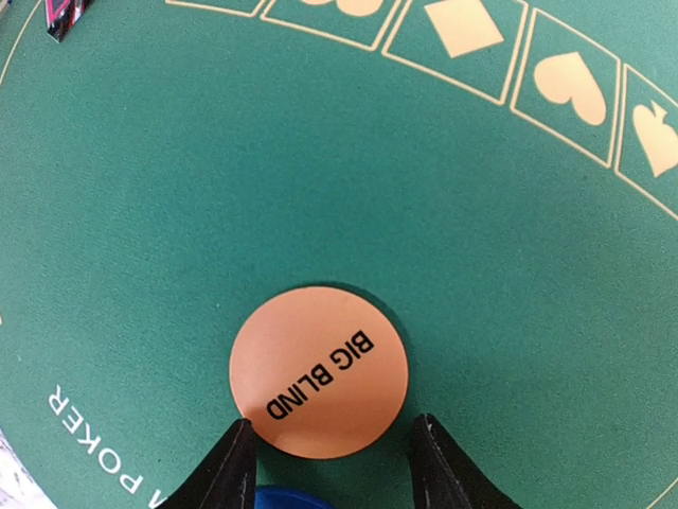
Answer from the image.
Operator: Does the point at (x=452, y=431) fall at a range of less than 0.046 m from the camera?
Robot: No.
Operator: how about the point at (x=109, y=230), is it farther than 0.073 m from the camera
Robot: Yes.
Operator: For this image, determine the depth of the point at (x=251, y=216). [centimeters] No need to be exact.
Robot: That's 10 cm.
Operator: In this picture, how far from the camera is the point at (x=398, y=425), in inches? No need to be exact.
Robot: Estimated at 4 in.
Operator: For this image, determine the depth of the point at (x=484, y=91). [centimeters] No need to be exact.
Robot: 10 cm, roughly.
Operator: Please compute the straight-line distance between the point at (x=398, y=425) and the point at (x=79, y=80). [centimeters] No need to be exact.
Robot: Looks like 17 cm.
